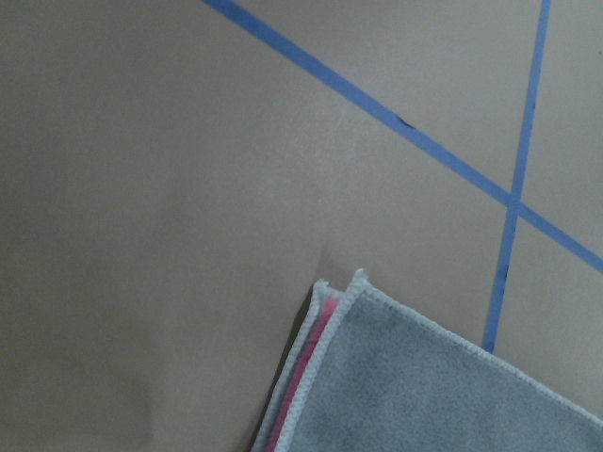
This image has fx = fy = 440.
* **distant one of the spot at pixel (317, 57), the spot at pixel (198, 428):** the spot at pixel (317, 57)
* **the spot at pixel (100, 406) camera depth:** 16cm
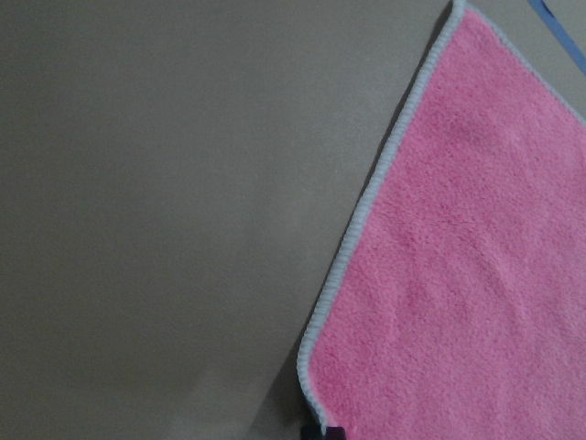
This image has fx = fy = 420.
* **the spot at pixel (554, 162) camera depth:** 24cm
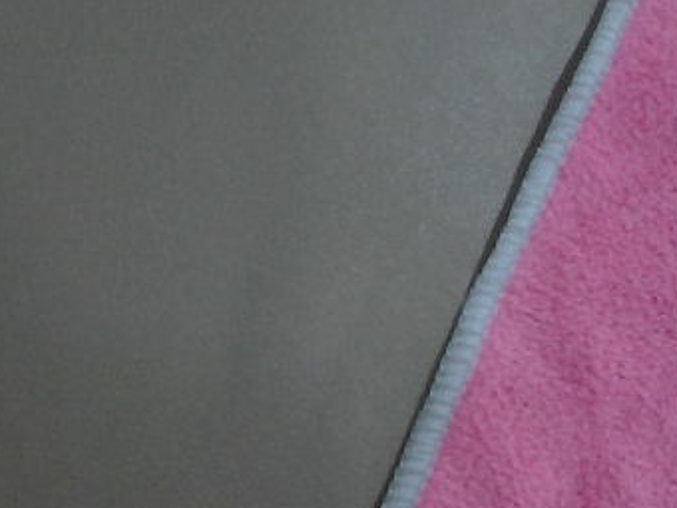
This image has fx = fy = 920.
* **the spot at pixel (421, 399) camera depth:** 18cm
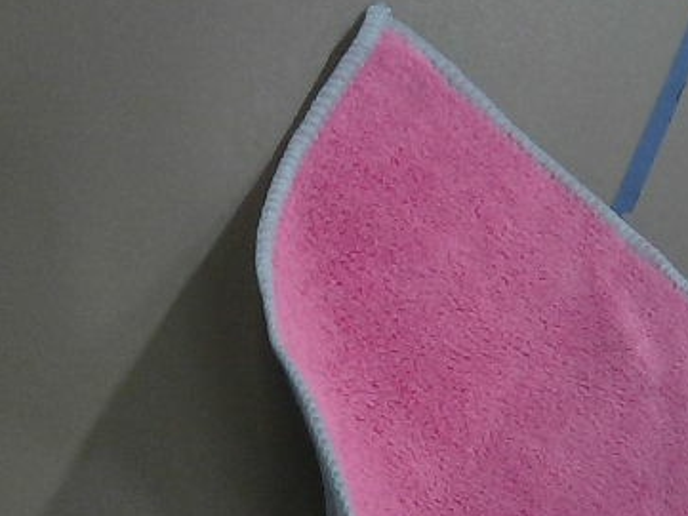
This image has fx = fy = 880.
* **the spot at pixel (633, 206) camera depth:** 33cm
